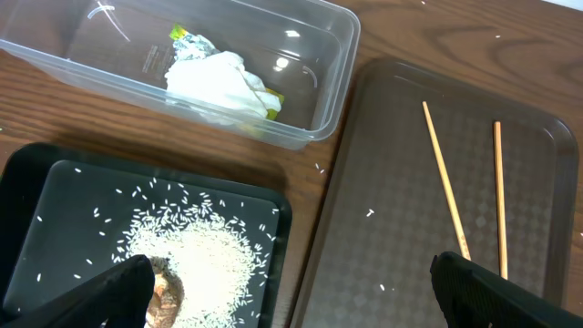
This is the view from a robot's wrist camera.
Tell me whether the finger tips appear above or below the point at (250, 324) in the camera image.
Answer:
above
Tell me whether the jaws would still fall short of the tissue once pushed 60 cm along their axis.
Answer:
no
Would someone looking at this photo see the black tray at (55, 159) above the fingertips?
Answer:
yes
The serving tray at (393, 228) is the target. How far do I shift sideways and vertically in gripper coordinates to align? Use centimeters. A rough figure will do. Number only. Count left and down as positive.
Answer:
-12, 15
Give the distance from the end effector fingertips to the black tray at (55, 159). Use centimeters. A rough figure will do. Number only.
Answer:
33
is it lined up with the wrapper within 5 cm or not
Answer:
no
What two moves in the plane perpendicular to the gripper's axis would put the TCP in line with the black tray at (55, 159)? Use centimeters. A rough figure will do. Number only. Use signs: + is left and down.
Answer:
25, 6
